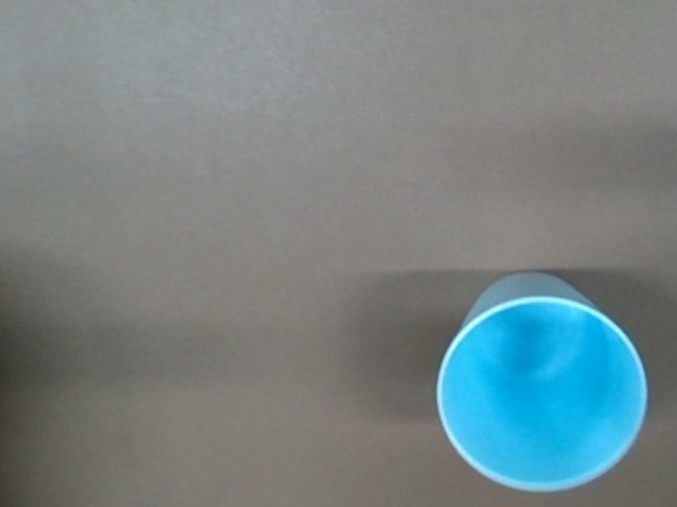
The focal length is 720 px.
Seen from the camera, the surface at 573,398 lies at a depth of 30.6 centimetres.
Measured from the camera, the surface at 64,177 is 35.6 centimetres away.
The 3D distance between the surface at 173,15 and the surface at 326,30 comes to 6.8 centimetres.
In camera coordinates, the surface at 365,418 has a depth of 35.7 centimetres.
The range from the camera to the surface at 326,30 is 32.3 centimetres.
